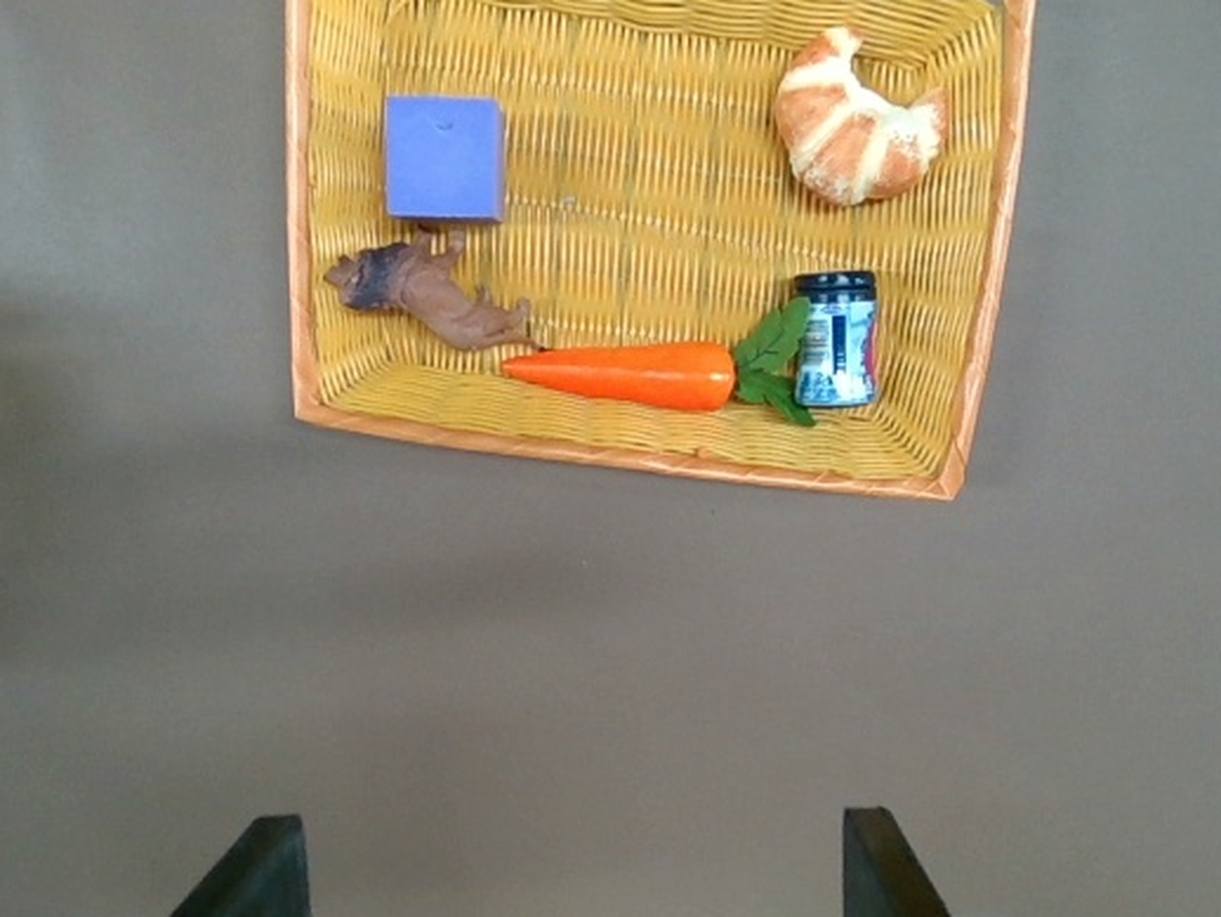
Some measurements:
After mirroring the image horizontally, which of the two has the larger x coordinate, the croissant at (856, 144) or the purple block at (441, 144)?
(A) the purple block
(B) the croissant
(A) the purple block

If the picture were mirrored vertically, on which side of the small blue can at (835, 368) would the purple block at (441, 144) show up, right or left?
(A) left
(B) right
(A) left

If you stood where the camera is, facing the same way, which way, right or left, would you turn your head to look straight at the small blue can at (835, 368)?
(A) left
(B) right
(B) right

